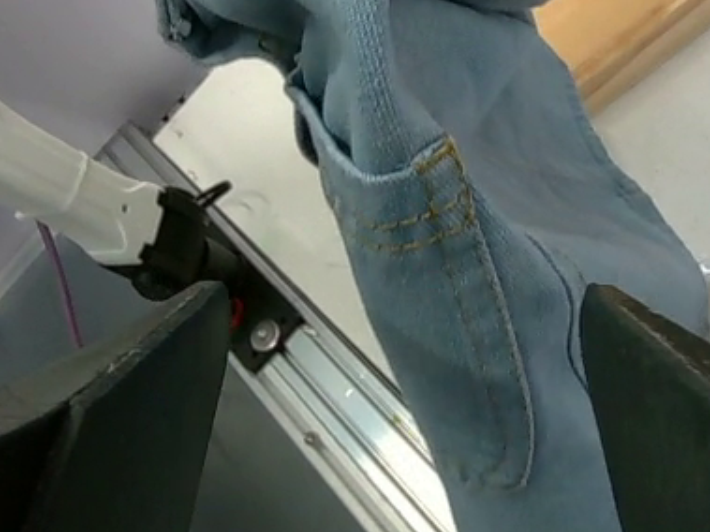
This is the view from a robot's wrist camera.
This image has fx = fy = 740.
> Depth order question: does the spot at [8, 446] come after the spot at [371, 14] going away from the camera? (yes/no)
No
> Depth order question: does the spot at [212, 516] come after the spot at [214, 152] going away from the camera? (yes/no)
No
> Depth order question: does the spot at [25, 188] come after the spot at [12, 311] going away from the camera? (yes/no)
No
> Camera distance of the spot at [66, 461]? A rough figure will do.
85mm
> Kindly provide the distance between the spot at [25, 188] and the spot at [212, 516]. A rough figure will do.
324mm
